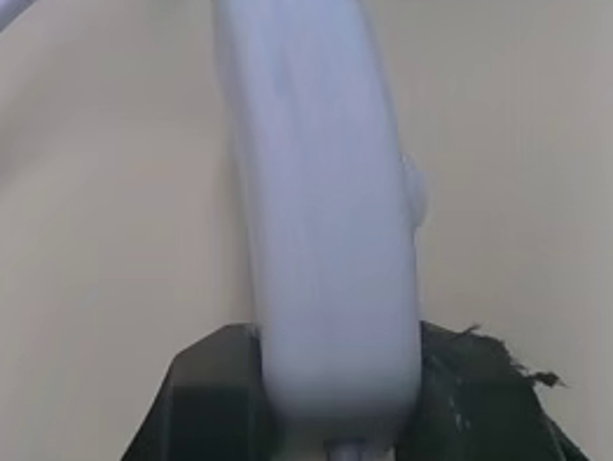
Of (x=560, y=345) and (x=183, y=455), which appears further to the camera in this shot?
(x=560, y=345)

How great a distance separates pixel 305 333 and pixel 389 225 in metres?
0.012

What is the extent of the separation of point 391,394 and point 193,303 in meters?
0.061

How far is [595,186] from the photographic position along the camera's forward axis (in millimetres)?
134

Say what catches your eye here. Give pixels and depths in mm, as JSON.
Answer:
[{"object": "switch", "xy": [314, 171], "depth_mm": 83}]

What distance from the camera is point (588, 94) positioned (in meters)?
0.142

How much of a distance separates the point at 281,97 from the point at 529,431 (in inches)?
1.46

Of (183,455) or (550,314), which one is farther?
(550,314)

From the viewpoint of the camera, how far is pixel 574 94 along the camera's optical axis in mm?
142

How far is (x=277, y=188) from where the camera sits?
0.083 metres

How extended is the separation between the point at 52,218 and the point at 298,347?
79mm

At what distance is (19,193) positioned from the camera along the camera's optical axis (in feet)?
0.488

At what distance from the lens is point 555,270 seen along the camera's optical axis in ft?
0.421

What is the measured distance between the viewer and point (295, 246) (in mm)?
80

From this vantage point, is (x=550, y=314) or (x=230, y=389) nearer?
(x=230, y=389)

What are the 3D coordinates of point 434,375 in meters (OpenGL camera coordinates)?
(0.011, -0.013, -0.080)

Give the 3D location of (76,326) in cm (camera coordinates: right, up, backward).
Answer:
(-3.4, -1.4, -13.5)

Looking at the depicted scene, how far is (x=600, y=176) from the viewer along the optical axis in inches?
5.29
